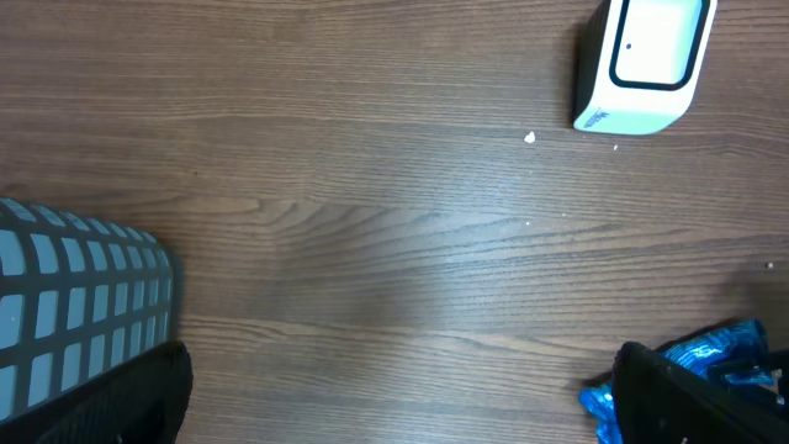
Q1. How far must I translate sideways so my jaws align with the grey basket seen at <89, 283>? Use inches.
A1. left 7.8

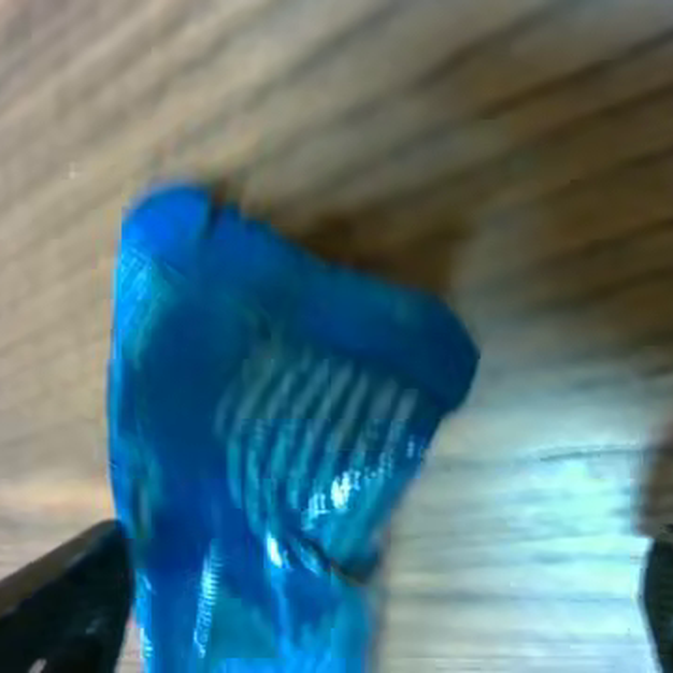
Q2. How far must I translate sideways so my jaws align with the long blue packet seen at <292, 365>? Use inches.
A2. left 0.5

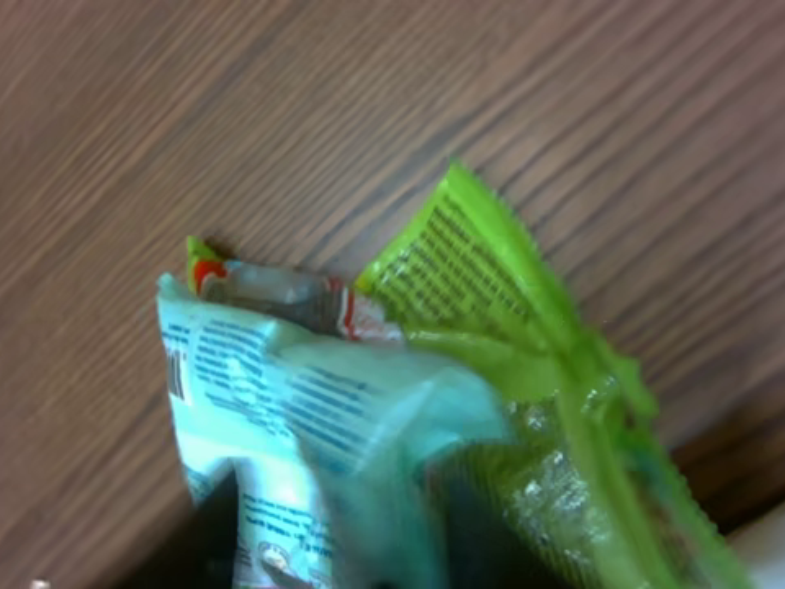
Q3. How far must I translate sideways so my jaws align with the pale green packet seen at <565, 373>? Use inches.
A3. right 2.7

